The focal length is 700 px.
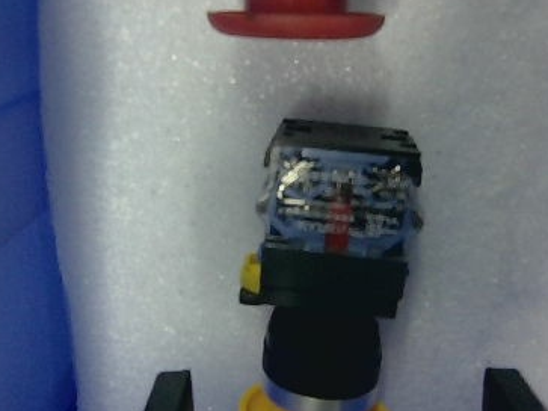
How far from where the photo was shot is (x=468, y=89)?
6.78 inches

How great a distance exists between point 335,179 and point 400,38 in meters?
0.043

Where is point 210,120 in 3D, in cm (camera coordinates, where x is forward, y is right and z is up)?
(17.8, -1.6, 2.2)

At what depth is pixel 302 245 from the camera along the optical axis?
0.156 m

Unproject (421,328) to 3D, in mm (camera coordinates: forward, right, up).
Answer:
(193, 40, -33)

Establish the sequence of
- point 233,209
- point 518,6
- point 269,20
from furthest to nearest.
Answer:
point 233,209
point 518,6
point 269,20

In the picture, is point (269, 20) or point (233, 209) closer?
point (269, 20)

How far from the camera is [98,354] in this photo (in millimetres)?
202

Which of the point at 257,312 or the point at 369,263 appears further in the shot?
the point at 257,312

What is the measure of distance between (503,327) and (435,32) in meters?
0.081

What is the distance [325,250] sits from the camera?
0.512ft

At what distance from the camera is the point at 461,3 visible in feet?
0.545

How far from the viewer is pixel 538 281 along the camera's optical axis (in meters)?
0.187

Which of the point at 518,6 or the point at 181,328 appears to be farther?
the point at 181,328

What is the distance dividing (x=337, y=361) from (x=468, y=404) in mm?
55

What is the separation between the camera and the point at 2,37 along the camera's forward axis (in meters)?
0.163

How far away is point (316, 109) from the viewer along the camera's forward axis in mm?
176

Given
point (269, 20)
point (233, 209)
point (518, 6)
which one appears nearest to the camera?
point (269, 20)

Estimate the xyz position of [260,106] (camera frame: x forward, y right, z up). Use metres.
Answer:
(0.177, -0.003, 0.025)

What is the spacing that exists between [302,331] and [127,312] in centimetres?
5.7

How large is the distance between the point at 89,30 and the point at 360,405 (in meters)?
0.113

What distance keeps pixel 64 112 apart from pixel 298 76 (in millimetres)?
61

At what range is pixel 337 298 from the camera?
0.159 m
